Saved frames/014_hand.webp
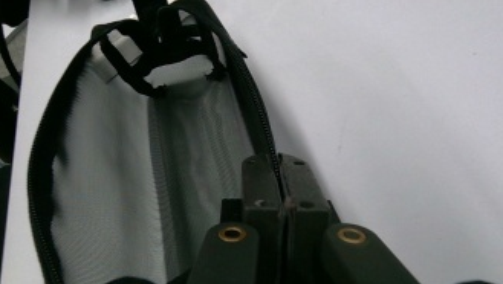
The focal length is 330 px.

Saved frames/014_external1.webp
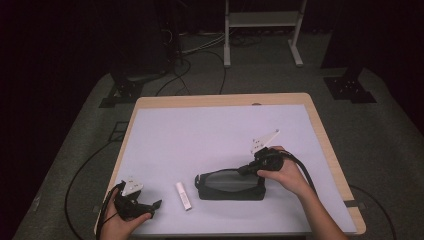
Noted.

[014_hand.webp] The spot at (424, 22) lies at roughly 21 centimetres from the camera.
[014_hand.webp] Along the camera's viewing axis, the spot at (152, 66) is 20 centimetres out.
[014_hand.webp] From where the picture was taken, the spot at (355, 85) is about 20 centimetres away.
